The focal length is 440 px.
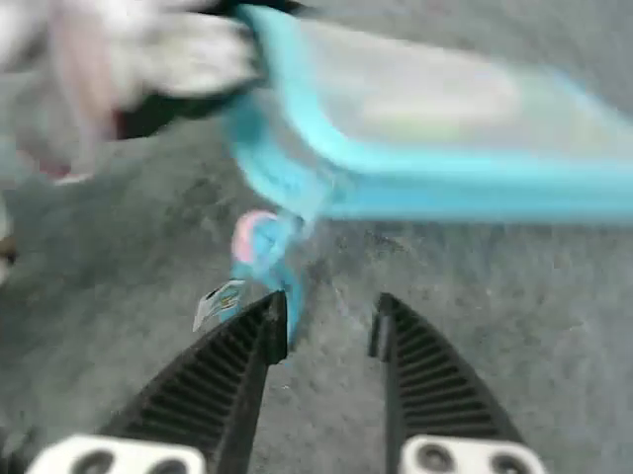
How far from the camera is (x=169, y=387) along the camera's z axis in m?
0.09

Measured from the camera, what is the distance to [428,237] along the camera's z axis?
0.885ft

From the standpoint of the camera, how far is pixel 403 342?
0.359 feet

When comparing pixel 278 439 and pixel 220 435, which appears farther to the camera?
pixel 278 439

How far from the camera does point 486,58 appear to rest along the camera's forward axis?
29.3cm

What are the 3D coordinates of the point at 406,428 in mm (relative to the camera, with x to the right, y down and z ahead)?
(15, 35, 82)

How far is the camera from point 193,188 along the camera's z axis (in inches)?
9.96

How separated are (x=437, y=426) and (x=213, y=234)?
0.629 ft

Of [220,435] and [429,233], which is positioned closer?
[220,435]

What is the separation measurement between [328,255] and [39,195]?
161 millimetres

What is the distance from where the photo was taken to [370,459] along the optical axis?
0.25m

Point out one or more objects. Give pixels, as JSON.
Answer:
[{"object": "pink tag", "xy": [260, 242]}]

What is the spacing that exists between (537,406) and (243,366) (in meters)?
0.23

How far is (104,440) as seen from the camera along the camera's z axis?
0.239ft

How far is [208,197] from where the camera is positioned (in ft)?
0.83

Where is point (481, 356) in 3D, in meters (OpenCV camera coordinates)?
(0.093, 0.071, 0.266)

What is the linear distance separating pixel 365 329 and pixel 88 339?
0.15m

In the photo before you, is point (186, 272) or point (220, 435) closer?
point (220, 435)
